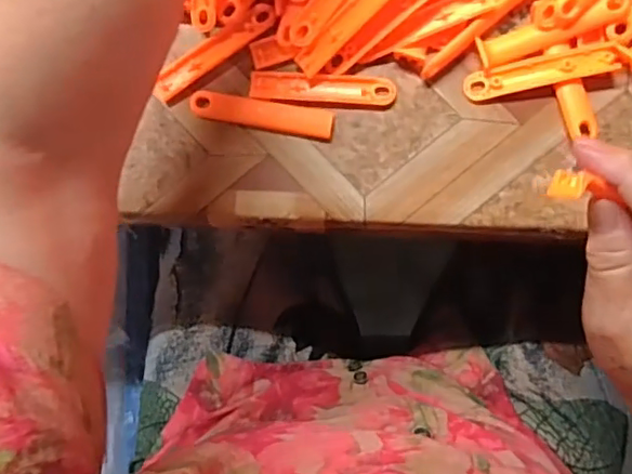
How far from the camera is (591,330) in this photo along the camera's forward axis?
0.276 m

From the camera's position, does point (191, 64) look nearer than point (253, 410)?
Yes

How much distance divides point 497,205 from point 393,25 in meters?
0.108

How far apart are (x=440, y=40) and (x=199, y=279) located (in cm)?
26.1

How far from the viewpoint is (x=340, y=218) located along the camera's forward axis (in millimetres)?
336

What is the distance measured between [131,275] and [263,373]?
0.740 ft

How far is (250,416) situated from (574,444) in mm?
234

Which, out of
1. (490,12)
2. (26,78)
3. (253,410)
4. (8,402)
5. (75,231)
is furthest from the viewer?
(253,410)

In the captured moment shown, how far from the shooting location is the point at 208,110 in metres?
0.337

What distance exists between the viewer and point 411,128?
335 mm

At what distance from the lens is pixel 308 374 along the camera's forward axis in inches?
17.84

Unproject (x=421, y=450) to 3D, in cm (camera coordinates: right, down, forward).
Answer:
(4.9, 10.0, 29.4)

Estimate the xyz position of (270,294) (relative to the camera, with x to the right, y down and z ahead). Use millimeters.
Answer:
(-36, 46, 495)

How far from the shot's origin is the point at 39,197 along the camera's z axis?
20.7 cm

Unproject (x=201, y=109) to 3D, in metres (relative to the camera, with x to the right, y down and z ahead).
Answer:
(-0.061, -0.068, 0.337)

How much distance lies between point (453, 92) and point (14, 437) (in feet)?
0.855

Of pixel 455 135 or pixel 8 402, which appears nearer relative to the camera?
pixel 8 402

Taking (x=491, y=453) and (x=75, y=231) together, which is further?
(x=491, y=453)

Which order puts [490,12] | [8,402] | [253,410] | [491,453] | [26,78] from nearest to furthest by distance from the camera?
[8,402], [26,78], [490,12], [491,453], [253,410]

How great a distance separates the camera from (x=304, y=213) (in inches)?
13.27

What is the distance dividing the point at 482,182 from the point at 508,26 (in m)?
0.085

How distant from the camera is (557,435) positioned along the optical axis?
0.453 metres

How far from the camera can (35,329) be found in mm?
187
